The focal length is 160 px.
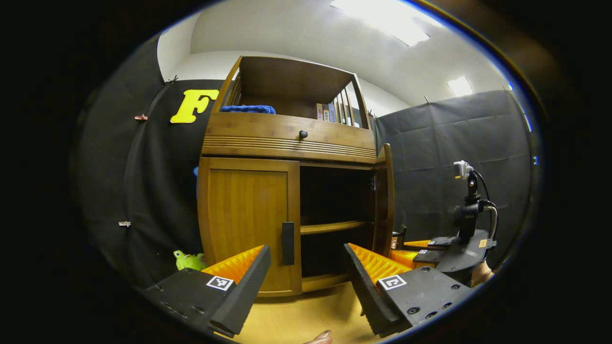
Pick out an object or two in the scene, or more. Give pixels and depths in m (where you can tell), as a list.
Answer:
- wooden floor [306, 316]
- small round knob [303, 134]: 0.424 m
- blue cloth [248, 109]: 0.453 m

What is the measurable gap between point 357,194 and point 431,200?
766 millimetres

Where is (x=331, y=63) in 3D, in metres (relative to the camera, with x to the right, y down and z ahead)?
(0.378, -1.776, 1.675)

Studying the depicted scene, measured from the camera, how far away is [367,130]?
52.9 centimetres

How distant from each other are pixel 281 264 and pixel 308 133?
1.476ft

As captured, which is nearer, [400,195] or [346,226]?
[346,226]

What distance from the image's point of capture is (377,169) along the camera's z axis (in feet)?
1.526

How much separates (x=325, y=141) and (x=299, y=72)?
0.519m

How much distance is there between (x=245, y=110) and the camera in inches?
17.76

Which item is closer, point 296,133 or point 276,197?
point 276,197

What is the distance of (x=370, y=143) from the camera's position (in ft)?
1.698

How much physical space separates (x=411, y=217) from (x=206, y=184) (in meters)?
1.302

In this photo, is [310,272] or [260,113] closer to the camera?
[260,113]

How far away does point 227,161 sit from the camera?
0.366m

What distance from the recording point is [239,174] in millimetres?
374

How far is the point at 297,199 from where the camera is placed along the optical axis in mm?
406

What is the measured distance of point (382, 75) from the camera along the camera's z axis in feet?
5.786

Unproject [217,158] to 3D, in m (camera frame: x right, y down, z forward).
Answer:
(-0.233, -0.040, 0.357)
